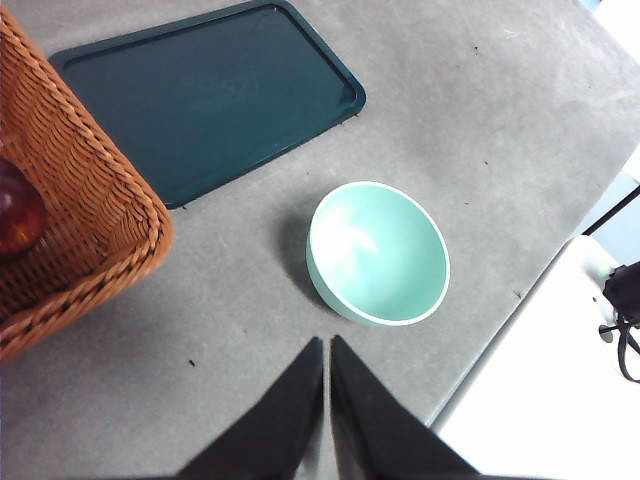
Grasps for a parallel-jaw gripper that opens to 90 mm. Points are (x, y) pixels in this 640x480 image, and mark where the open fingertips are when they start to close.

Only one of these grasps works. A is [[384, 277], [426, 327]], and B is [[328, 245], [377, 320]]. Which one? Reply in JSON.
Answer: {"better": "A", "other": "too_narrow"}

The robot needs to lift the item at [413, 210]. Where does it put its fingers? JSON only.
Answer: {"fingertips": [[319, 178], [368, 236]]}

